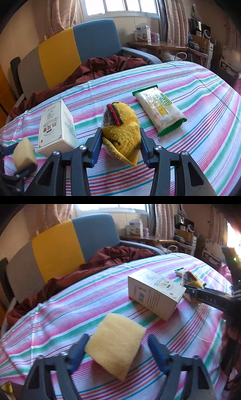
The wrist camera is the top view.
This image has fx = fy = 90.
In this image, the depth of the wooden desk at (x=162, y=45) is roughly 0.61 m.
The dark red cloth at (x=96, y=69) appears at a camera distance of 0.43 m.
In this image, the depth of the green-edged snack packet at (x=160, y=109) is roughly 0.14 m.
The camera depth at point (x=74, y=56) is 0.62 m.
